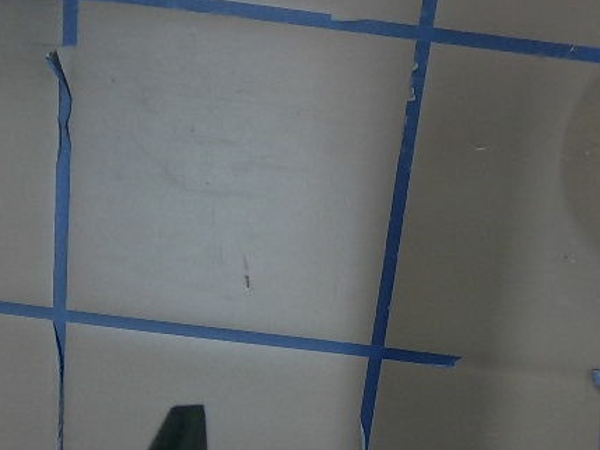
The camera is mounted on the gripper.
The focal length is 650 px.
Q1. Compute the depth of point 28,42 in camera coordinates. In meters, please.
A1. 0.447 meters

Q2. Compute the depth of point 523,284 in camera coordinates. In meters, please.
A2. 0.469 meters

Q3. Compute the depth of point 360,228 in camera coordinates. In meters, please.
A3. 0.467 meters

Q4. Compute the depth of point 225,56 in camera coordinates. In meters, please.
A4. 0.440 meters

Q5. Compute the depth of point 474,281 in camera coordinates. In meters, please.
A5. 0.471 meters

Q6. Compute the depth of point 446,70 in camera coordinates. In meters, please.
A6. 0.431 meters

